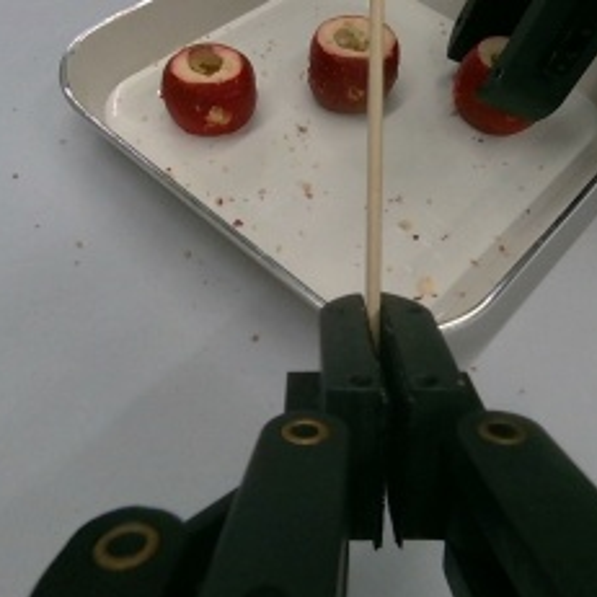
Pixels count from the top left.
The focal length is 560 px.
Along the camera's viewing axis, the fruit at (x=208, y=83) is 16 centimeters out.
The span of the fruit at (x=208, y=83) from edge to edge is 3 centimeters.
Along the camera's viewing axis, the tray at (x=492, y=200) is 17 centimeters out.
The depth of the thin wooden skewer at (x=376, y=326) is 9 centimeters.
